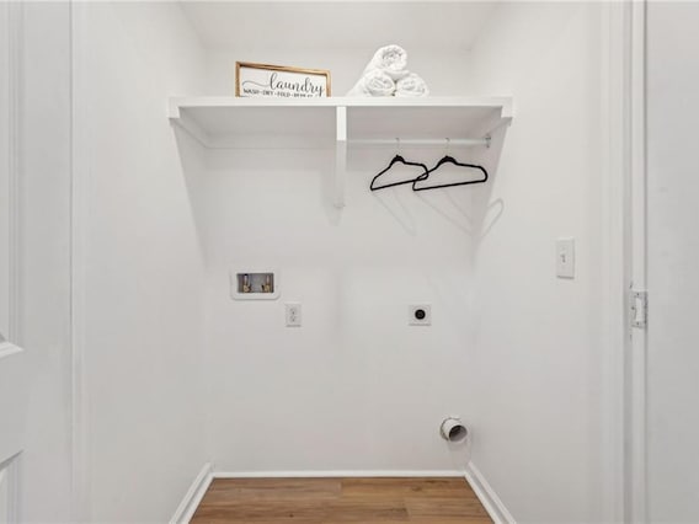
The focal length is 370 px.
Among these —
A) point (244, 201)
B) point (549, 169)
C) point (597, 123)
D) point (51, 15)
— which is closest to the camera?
point (51, 15)

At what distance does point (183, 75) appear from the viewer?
157 centimetres

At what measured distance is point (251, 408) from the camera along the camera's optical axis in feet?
6.02

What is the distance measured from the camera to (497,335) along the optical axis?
162 cm

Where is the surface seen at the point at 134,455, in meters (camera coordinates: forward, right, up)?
(1.14, -0.68, -0.61)

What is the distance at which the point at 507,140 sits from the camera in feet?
4.98

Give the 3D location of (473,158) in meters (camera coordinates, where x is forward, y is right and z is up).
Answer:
(1.85, 0.61, 0.51)

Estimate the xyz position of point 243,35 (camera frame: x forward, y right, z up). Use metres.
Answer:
(1.74, -0.51, 1.08)

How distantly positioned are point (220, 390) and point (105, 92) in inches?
54.7

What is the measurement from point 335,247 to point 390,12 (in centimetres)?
107

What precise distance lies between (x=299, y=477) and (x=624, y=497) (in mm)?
1357

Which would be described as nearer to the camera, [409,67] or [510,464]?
[510,464]

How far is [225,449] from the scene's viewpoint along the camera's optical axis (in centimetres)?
183

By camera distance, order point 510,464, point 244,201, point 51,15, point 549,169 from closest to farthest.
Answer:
point 51,15 → point 549,169 → point 510,464 → point 244,201

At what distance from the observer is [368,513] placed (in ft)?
5.19

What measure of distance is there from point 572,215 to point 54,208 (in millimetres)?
1308

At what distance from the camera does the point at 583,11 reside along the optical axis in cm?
106

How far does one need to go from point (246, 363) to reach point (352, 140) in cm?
118

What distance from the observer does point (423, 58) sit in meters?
1.90

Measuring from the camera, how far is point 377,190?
1.84 meters

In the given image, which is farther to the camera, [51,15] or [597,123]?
[597,123]

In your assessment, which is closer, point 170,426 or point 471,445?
point 170,426

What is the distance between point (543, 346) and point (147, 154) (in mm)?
1488
